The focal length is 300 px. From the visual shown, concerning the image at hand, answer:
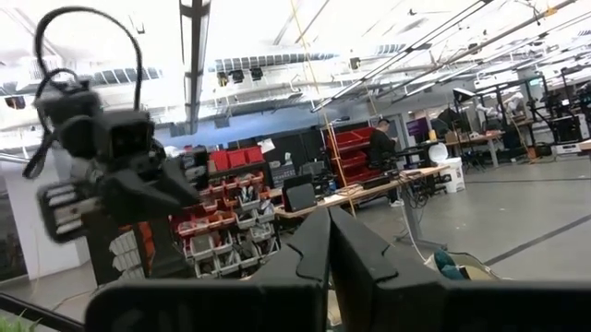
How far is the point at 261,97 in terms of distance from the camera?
4819 millimetres

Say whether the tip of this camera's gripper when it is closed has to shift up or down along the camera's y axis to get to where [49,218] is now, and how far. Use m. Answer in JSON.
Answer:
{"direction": "down", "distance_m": 0.029}

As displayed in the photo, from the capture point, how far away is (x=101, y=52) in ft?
10.784

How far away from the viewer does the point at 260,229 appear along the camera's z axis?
7.769 ft

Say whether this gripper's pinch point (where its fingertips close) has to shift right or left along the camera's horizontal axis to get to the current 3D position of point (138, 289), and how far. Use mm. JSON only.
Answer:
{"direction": "left", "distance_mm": 30}

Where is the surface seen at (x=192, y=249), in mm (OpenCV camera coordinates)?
(-804, 642, 2268)

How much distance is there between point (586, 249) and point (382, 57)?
3825mm

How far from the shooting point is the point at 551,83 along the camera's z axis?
4937mm

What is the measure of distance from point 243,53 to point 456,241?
11.061ft

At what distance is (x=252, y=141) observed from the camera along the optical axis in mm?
4927

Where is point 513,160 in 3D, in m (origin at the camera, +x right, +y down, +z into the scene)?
(3.896, -0.113, 5.245)

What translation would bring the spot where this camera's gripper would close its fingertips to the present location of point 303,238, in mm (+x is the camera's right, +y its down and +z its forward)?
(-9, 0, -32)

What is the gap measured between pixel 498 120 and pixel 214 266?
5283 millimetres

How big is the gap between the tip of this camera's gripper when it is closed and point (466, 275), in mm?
246

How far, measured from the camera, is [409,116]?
5.219 m

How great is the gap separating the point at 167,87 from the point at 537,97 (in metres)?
5.957

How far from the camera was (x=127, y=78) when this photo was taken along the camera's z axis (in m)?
3.456

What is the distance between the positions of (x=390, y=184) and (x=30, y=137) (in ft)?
15.763

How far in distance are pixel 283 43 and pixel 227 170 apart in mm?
2600

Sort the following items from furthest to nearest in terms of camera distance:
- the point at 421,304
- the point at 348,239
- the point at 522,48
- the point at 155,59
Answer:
the point at 522,48 > the point at 155,59 > the point at 348,239 > the point at 421,304

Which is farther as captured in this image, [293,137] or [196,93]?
[293,137]

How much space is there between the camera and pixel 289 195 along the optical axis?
2.410 meters

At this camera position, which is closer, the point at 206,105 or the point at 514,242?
the point at 514,242

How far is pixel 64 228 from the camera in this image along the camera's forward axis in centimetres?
27.4

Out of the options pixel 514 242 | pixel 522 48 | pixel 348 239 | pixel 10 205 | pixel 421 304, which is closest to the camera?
pixel 421 304

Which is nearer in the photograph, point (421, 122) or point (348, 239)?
point (348, 239)

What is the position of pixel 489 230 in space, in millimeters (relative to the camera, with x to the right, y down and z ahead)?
(1946, 644, 2949)
